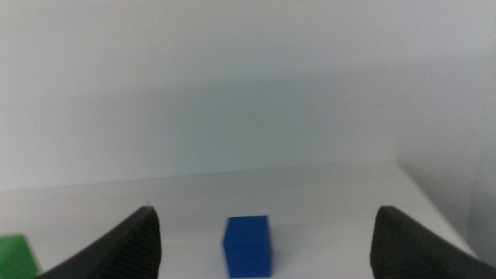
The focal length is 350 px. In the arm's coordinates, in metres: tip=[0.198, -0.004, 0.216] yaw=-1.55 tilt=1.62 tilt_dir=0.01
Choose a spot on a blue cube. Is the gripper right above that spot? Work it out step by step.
Blue cube: at (248, 246)
Where the gripper would land: below the picture
Offset right in the picture ≈ -0.023 m
Offset up in the picture ≈ 0.229 m
Picture right, in the arm's axes = (cos(yaw), sin(yaw)) = (cos(-1.55), sin(-1.55)) = (0.021, -1.000)
Picture up, in the arm's axes = (-sin(yaw), cos(yaw)) = (1.000, 0.021)
Move = offset right × picture right + offset up × picture up = -0.023 × (0.021, -1.000) + 0.229 × (1.000, 0.021) = (0.229, 0.028) m
Target = tip + move = (0.198, -0.004) + (0.229, 0.028) = (0.427, 0.024) m
Distance to move = √(0.229² + 0.028²) = 0.231 m
Lined up (within 0.02 m)? 0.231 ≥ 0.02, so no
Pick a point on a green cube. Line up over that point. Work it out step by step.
Green cube: at (17, 258)
Where the gripper would land: below the picture
Offset right in the picture ≈ -0.244 m
Offset up in the picture ≈ 0.183 m
Picture right, in the arm's axes = (cos(yaw), sin(yaw)) = (cos(-1.55), sin(-1.55)) = (0.021, -1.000)
Picture up, in the arm's axes = (-sin(yaw), cos(yaw)) = (1.000, 0.021)
Move = offset right × picture right + offset up × picture up = -0.244 × (0.021, -1.000) + 0.183 × (1.000, 0.021) = (0.178, 0.248) m
Target = tip + move = (0.198, -0.004) + (0.178, 0.248) = (0.376, 0.244) m
Distance to move = √(0.178² + 0.248²) = 0.305 m
Lined up before moving (within 0.02 m)? 0.305 ≥ 0.02, so no
